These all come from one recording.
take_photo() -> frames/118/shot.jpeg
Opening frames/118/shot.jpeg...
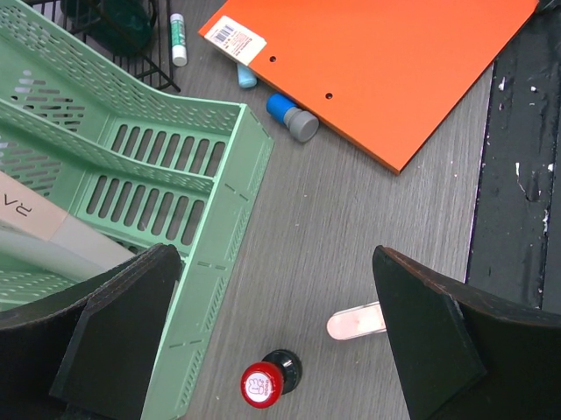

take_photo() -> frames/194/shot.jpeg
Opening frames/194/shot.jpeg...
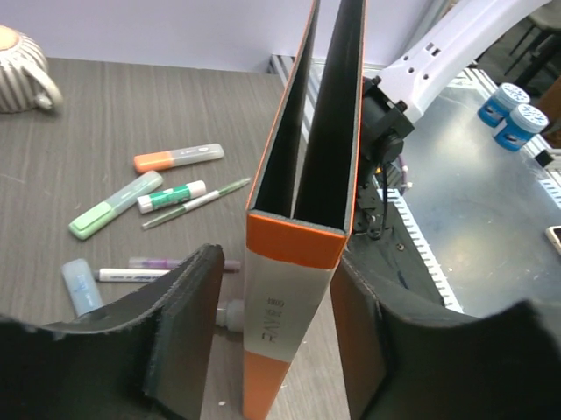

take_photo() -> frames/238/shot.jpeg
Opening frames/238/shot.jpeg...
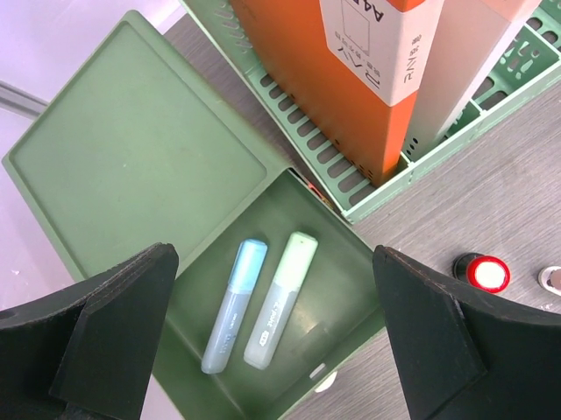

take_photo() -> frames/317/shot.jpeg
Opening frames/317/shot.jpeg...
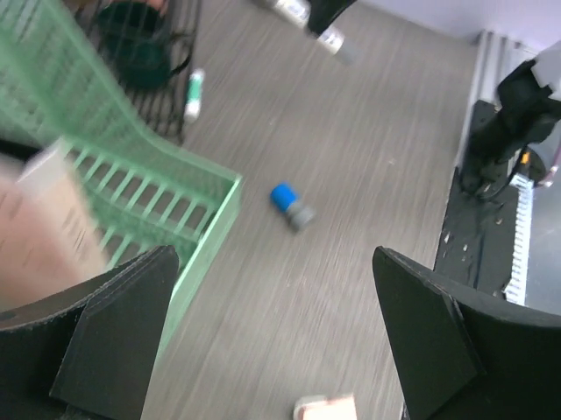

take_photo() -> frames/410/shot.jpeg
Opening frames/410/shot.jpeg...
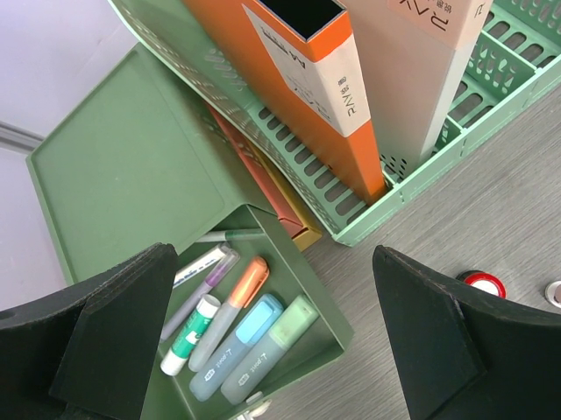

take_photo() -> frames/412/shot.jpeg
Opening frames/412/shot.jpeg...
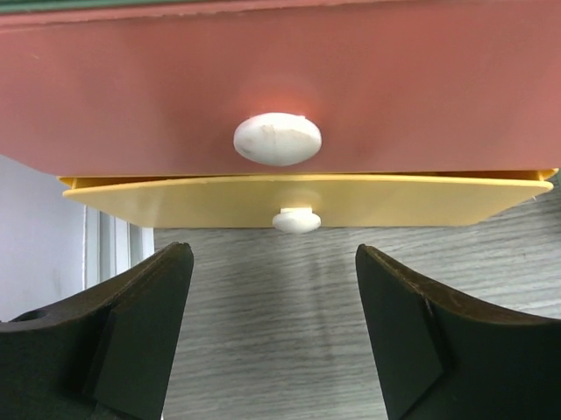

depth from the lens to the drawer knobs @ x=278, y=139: 0.08 meters.
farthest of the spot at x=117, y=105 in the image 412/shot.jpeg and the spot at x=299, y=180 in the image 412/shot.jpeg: The spot at x=299, y=180 in the image 412/shot.jpeg.
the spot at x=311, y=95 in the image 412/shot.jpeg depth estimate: 0.08 meters.
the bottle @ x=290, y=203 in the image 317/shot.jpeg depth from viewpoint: 0.45 meters.
